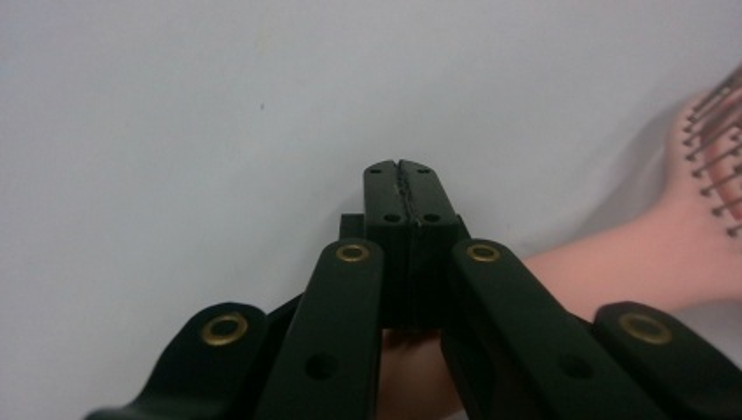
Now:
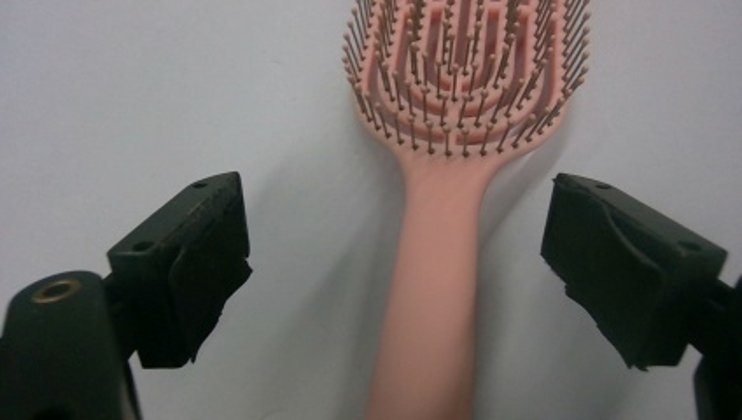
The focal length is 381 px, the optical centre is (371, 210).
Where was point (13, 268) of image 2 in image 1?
out of view
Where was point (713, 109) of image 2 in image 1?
out of view
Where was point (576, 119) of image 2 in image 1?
out of view
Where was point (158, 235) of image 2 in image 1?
on the gripper
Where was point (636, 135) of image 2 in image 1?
out of view
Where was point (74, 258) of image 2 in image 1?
out of view
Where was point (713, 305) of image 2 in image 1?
on the gripper
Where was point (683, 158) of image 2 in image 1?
out of view
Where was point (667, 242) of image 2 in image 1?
on the gripper
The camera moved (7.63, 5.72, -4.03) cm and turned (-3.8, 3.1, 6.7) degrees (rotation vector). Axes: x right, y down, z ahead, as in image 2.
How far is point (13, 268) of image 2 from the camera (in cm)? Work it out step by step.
Match in image 1: out of view, so can't triangulate
Depth: about 14.7 cm
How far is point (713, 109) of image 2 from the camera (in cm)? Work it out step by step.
Match in image 1: out of view, so can't triangulate
Depth: about 12.1 cm
